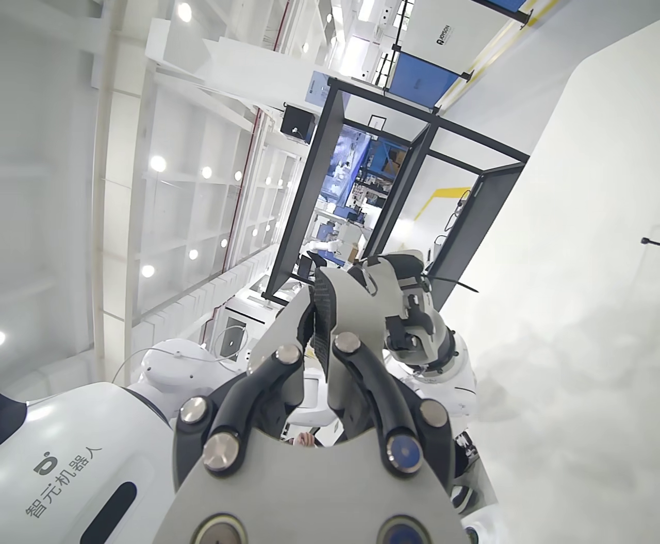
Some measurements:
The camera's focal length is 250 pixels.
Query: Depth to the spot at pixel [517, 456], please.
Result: The camera sees the spot at pixel [517, 456] at a depth of 27 cm.
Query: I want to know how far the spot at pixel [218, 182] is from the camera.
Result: Looking through the camera, the spot at pixel [218, 182] is about 401 cm away.
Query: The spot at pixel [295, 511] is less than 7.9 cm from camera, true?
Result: Yes.
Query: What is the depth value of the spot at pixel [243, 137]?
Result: The spot at pixel [243, 137] has a depth from the camera of 425 cm.
